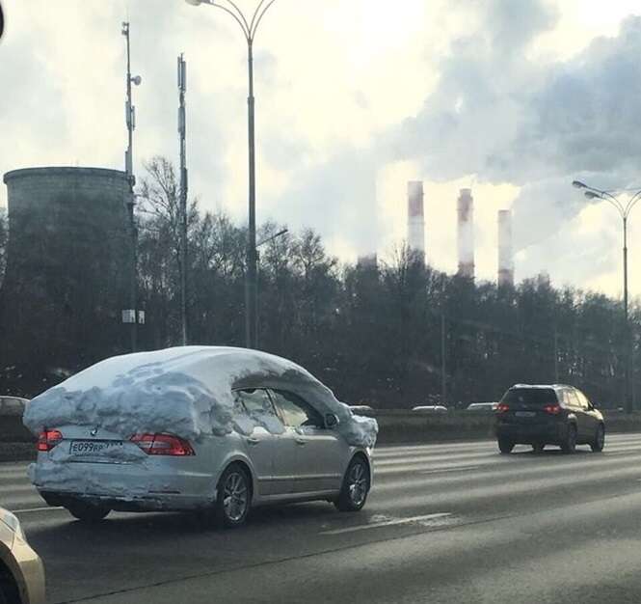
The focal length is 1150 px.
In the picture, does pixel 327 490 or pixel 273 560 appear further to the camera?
pixel 327 490

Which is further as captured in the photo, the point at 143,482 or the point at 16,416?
the point at 16,416

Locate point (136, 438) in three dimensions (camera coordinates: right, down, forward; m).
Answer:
(-1.69, 1.25, 10.59)

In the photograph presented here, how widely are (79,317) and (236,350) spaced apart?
61.1m

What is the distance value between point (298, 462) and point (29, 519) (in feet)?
9.10

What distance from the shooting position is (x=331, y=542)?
408 inches

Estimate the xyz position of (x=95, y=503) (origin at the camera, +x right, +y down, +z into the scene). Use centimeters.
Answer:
(-208, 186, 1066)

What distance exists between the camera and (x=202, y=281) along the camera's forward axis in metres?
79.7

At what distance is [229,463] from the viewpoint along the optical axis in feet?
36.0

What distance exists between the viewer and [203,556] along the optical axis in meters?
9.37

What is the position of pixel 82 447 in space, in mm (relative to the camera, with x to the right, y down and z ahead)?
(-2225, 1356, 10773)

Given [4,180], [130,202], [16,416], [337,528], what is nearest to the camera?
[337,528]

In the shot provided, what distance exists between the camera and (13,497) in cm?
1402

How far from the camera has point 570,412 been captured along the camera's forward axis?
27.5 meters

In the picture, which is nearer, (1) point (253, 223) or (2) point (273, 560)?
(2) point (273, 560)

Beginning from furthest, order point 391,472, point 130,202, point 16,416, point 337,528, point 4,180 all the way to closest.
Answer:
point 4,180, point 130,202, point 16,416, point 391,472, point 337,528

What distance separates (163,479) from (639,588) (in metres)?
4.34

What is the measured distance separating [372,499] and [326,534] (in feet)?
11.9

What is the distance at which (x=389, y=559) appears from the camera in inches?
370

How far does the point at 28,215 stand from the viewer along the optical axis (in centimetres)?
7319

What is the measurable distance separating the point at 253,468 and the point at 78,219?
209 ft

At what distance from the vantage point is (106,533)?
10711 millimetres

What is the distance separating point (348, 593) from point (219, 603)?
38.2 inches
